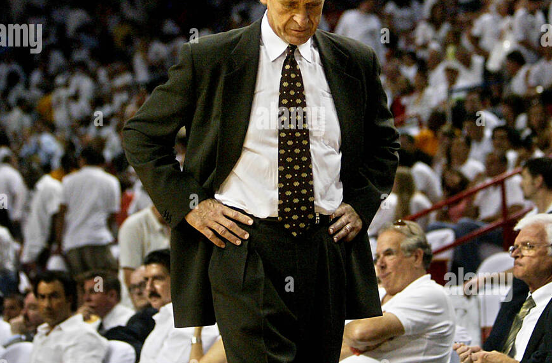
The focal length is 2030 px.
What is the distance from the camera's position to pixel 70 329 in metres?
10.5

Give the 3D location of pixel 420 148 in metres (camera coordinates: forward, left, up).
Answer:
(18.50, -1.32, 0.30)

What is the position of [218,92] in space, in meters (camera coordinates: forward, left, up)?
(5.23, 0.15, 0.23)

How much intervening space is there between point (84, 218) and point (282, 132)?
1136 centimetres

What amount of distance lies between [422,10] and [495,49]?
5.77 m

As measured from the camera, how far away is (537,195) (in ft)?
34.3

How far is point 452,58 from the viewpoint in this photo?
69.3 feet

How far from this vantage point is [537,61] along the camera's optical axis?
64.7 feet

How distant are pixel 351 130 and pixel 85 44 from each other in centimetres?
2727

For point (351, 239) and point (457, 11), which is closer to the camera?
point (351, 239)

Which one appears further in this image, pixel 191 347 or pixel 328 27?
pixel 328 27

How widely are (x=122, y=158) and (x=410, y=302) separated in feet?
45.0

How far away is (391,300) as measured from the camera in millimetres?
8240

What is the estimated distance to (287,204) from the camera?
16.7ft

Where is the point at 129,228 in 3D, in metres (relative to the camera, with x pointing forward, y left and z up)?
(13.88, 1.00, -0.32)

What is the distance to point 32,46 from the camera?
1277 inches

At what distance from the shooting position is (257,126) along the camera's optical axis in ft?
17.2

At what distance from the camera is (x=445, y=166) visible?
652 inches

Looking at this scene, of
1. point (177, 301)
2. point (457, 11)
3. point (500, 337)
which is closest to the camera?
point (177, 301)

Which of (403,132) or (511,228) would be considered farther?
(403,132)

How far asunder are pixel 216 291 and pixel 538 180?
546 cm

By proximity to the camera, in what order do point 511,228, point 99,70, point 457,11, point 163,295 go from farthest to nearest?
point 99,70, point 457,11, point 511,228, point 163,295

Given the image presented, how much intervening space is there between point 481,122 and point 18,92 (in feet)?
42.0
